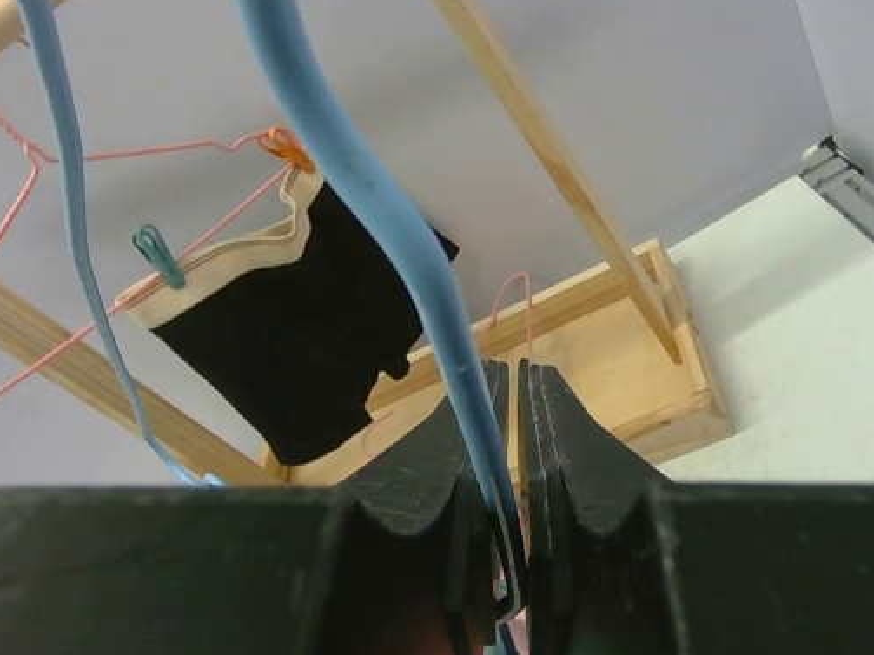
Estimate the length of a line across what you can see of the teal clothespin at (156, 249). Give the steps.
True span ≈ 5.7 cm
Edges: (139, 229), (185, 283)
Apparent span = √((185 - 139)² + (283 - 229)²) = 71 px
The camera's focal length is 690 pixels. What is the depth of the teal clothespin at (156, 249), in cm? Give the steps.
Distance = focal length · true span / apparent span = 690 · 5.7 / 71 = 55.4 cm
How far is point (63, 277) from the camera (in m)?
0.74
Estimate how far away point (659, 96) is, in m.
0.73
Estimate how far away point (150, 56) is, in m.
0.62
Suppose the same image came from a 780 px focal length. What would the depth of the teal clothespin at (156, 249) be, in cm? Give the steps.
Distance = focal length · true span / apparent span = 780 · 5.7 / 71 = 62.6 cm
